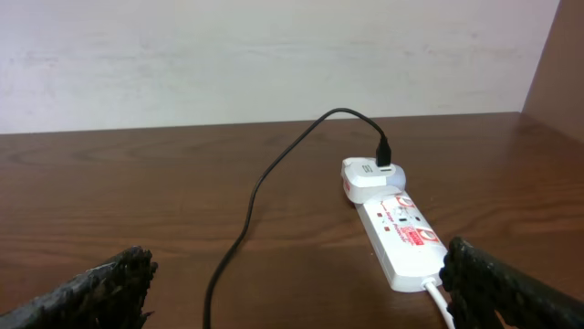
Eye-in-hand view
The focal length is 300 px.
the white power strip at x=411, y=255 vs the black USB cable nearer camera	The white power strip.
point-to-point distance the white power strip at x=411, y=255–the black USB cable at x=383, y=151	0.127 m.
